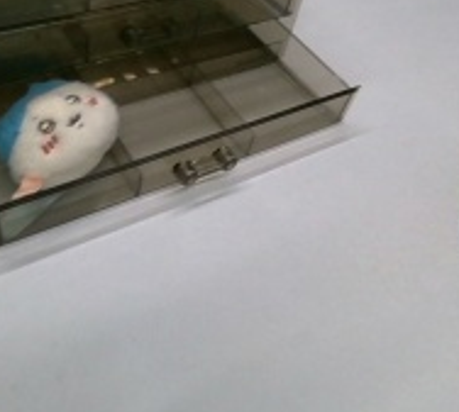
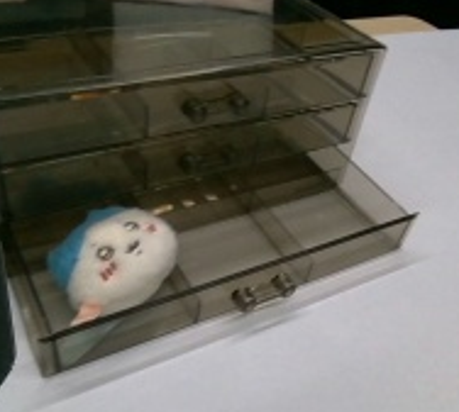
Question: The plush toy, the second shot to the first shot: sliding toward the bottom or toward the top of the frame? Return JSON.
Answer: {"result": "toward the top"}

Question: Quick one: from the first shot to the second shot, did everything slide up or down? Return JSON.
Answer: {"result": "down"}

